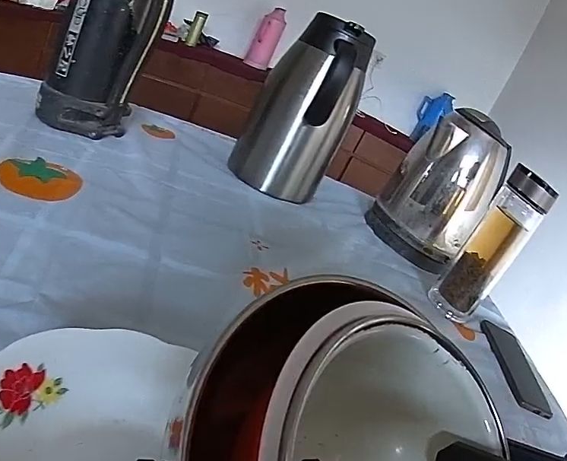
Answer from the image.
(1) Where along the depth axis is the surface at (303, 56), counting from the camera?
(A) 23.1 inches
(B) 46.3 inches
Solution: (A) 23.1 inches
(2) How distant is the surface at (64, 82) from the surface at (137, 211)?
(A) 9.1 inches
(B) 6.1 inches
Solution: (A) 9.1 inches
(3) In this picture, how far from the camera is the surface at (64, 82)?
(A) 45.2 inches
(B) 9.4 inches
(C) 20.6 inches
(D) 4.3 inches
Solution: (C) 20.6 inches
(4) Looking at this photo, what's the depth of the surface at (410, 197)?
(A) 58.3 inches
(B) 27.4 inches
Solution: (B) 27.4 inches
